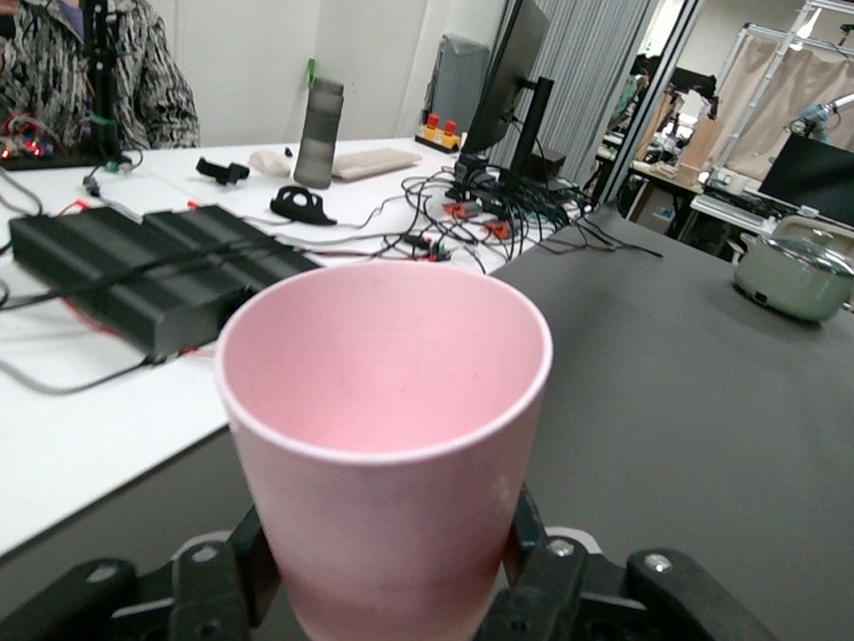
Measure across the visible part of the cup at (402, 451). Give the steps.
Actual size ≈ 5.8 cm
Edges: (238, 451), (529, 451)
Apparent size = 529 - 238 = 291 px
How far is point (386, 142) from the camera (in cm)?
169.9
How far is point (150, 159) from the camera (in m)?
0.995
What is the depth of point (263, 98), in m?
2.526
